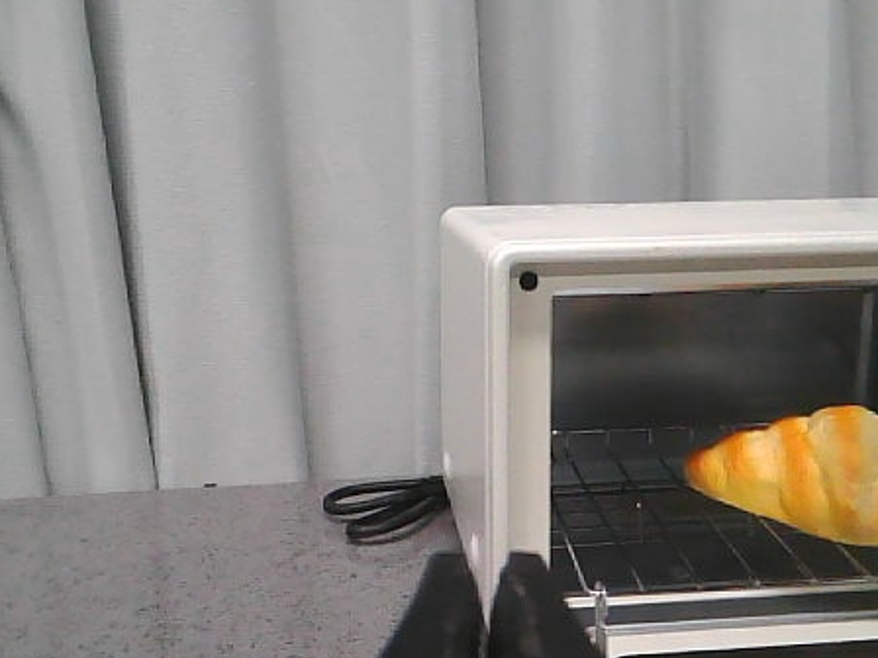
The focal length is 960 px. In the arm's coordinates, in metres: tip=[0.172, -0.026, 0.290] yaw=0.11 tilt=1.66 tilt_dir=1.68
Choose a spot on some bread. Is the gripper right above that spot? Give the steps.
Bread: pixel (847, 474)
Where the gripper would land: below the image
Offset right in the image ~ 0.153 m
Offset up in the image ~ 0.265 m
Image right, in the arm's axes = (cos(yaw), sin(yaw)) = (cos(0.11), sin(0.11)) = (0.994, 0.110)
Image up, in the arm's axes = (-sin(yaw), cos(yaw)) = (-0.110, 0.994)
Move = offset right * image right + offset up * image up = 0.153 * (0.994, 0.110) + 0.265 * (-0.110, 0.994) = (0.123, 0.280) m
Goal = tip + move = (0.172, -0.026) + (0.123, 0.280) = (0.295, 0.254) m
Distance to move = sqrt(0.123**2 + 0.280**2) = 0.306 m
Lined up (within 0.02 m)? 0.306 >= 0.02, so no
